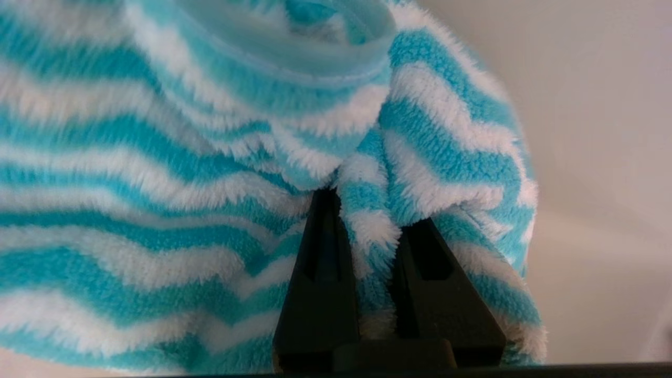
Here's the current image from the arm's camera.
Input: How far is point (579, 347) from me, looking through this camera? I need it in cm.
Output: Approximately 21.3 centimeters
